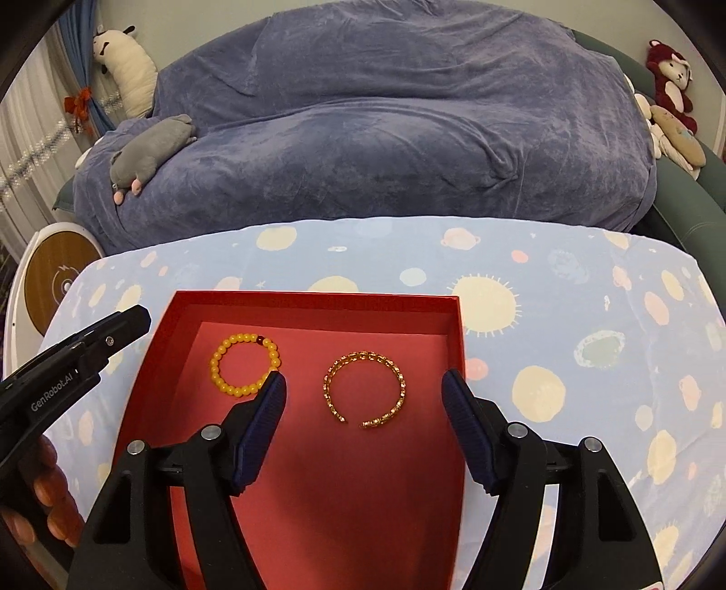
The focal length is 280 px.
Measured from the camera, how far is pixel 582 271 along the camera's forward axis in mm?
233

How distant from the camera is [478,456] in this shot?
7.3 centimetres

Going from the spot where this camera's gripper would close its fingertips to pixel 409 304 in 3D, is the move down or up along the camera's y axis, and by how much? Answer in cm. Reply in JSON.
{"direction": "up", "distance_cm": 3.7}

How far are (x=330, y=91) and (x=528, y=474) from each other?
43.75 inches

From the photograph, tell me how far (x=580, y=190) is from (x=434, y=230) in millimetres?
656

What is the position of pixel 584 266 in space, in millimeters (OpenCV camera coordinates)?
(241, -43, 237)

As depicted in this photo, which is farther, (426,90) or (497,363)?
(426,90)

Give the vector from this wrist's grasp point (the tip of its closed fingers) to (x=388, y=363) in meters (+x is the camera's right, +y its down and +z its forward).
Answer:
(0.016, 0.006, 0.073)

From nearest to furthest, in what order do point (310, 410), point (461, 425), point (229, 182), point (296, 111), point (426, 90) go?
point (461, 425)
point (310, 410)
point (229, 182)
point (426, 90)
point (296, 111)

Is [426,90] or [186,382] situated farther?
[426,90]

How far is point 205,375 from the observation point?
0.708 feet

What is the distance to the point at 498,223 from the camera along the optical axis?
28.9 centimetres

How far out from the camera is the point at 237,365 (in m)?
0.22

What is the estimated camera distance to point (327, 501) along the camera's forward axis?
151 mm

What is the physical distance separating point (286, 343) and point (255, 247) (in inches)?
5.82

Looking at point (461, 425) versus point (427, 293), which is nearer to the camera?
point (461, 425)

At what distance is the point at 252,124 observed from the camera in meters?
0.85

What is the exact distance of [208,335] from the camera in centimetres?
24.1

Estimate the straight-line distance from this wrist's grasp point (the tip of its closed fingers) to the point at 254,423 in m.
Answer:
0.06

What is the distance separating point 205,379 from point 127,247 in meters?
1.02

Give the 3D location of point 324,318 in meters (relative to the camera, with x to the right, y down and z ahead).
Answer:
(-0.031, 0.010, 0.216)

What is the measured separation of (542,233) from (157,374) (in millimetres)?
420

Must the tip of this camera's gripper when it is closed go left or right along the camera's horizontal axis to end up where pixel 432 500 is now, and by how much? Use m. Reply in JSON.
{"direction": "right", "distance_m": 0.042}

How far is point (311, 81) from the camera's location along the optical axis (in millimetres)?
777

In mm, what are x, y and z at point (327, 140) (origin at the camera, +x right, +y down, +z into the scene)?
(-94, -424, 629)

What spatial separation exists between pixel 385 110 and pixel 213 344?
767 mm

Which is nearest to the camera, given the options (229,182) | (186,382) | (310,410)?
(310,410)
